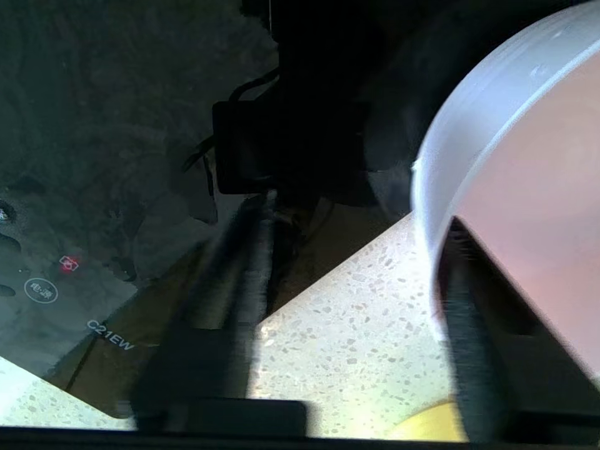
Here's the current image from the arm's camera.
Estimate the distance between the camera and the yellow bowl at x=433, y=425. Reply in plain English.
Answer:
About 198 mm.
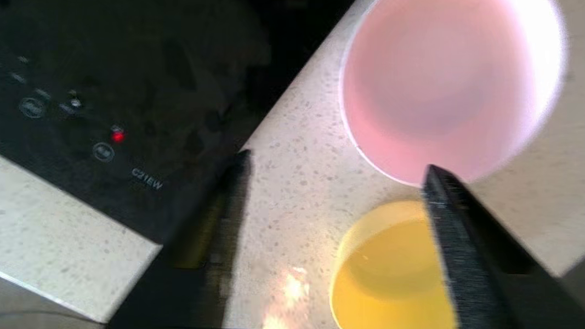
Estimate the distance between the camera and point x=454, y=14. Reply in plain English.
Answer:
About 222 mm.
